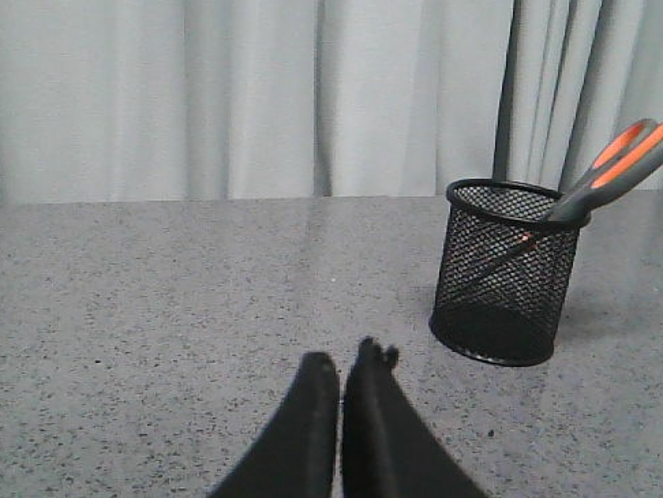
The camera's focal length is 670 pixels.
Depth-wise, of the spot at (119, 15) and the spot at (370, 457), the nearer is the spot at (370, 457).
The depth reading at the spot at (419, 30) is 65.6 centimetres.
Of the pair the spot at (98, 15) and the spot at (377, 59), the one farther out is the spot at (377, 59).
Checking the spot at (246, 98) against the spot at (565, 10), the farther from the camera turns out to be the spot at (565, 10).
